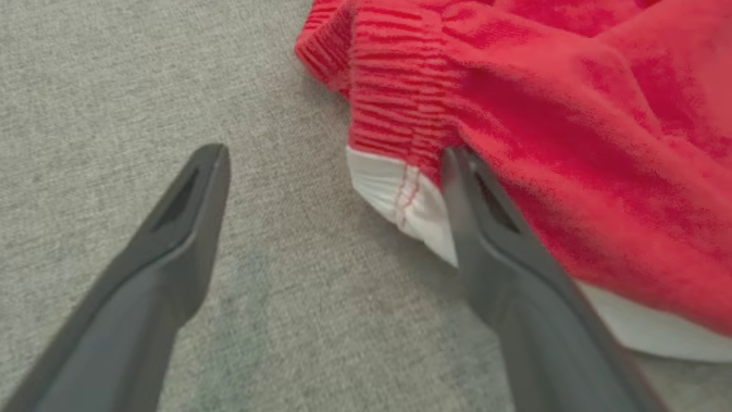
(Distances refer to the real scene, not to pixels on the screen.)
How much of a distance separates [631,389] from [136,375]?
0.060m

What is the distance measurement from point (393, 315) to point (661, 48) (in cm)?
9.4

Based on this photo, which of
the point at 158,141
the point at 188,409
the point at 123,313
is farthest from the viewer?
the point at 158,141

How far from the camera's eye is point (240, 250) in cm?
13.0

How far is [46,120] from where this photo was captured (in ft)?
0.479

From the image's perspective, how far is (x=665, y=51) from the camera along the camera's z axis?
0.442ft

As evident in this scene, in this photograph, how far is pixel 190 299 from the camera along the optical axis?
0.085 m

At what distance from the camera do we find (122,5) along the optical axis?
177 millimetres

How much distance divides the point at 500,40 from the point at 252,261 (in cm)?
7.6

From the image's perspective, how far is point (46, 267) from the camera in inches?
4.84

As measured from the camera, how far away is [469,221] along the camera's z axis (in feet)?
0.296

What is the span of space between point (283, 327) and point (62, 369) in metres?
0.062

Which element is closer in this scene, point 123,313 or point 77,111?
point 123,313

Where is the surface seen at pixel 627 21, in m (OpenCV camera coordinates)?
(0.067, -0.048, 0.137)

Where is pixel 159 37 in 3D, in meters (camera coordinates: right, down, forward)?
(-0.070, -0.057, 0.169)

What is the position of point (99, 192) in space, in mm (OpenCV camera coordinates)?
(-70, -3, 135)

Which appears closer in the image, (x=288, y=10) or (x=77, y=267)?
(x=77, y=267)

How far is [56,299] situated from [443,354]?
0.291 feet

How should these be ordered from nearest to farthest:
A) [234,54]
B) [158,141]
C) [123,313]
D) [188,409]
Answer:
[123,313] → [188,409] → [158,141] → [234,54]

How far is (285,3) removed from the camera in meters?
0.183

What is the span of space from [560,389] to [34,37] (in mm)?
184

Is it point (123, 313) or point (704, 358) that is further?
point (704, 358)

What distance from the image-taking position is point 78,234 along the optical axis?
12.8cm
